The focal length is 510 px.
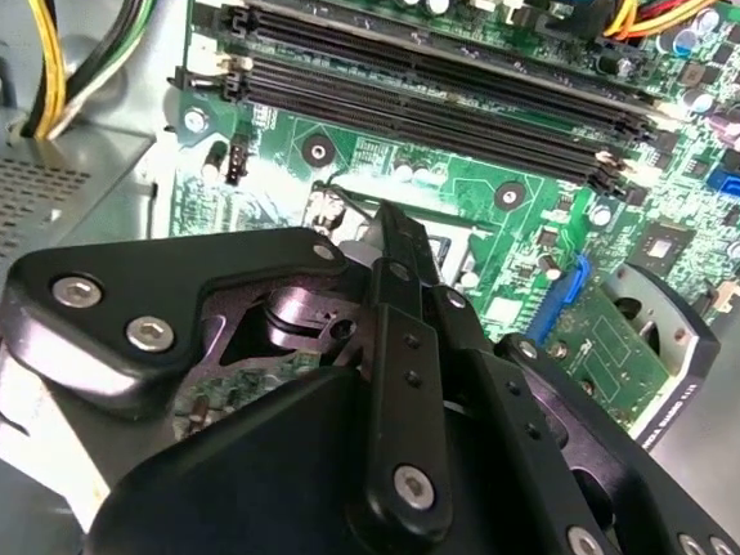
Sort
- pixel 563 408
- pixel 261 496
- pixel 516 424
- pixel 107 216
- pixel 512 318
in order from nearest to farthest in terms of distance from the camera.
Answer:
pixel 261 496 < pixel 516 424 < pixel 563 408 < pixel 107 216 < pixel 512 318

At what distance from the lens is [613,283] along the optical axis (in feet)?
0.630

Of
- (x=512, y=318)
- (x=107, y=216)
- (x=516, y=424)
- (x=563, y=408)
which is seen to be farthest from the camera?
(x=512, y=318)

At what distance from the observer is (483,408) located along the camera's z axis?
0.306 feet

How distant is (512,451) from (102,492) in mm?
59

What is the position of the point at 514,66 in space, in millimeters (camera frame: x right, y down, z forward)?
(42, -62, 149)

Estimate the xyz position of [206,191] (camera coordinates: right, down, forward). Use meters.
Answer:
(-0.061, -0.032, 0.189)

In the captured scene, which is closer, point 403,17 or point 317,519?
point 317,519

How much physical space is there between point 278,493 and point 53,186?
0.118 metres

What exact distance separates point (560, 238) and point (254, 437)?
0.565ft

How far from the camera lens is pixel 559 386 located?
0.115m

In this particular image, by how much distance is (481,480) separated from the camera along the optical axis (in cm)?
8.2

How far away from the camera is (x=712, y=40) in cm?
17.0

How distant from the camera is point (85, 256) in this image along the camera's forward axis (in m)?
0.079

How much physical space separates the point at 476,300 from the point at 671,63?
0.368 ft

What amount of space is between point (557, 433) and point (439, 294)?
42 millimetres

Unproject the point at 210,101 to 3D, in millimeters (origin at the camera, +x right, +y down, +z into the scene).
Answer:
(-54, -60, 171)

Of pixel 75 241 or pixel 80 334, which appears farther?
pixel 75 241

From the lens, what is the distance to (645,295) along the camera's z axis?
0.176 metres

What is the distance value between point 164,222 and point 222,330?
119 mm

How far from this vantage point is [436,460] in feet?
0.238

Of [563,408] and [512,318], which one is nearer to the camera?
[563,408]

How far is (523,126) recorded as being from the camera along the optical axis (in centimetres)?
18.0
